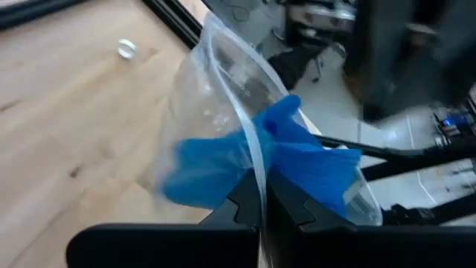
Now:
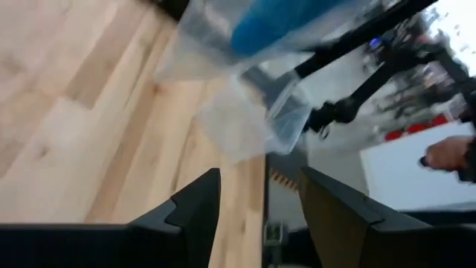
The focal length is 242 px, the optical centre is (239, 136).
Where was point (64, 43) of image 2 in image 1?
[143, 127]
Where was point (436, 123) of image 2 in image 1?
out of view
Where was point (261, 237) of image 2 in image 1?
out of view
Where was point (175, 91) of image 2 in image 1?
hidden
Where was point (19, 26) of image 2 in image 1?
[113, 112]
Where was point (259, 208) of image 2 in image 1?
out of view
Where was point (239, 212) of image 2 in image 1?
out of view
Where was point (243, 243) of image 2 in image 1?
out of view
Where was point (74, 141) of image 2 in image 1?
hidden
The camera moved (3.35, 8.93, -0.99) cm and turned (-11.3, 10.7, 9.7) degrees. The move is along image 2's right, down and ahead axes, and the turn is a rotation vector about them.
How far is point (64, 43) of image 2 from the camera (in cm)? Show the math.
Match in image 1: (143, 127)
Lens distortion: small
Corrected for the turn = (143, 127) rotated by (11.3, -10.7, -9.7) degrees = (79, 98)
Shift in y = 98 - 43 = 55 px
Pixels from centre = 98 - 136 = -38 px
Depth = (focal length · move down - pixels from centre · move ahead) / shift = (242 · 8.93 - (-38) · (-0.99)) / 55 = (2161.06 - 37.62) / 55 = 2123.44 / 55 = 38.6 cm
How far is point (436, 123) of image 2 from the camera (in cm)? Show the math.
Match in image 1: out of view, so can't triangulate
Depth by eye ≈ 316.5 cm
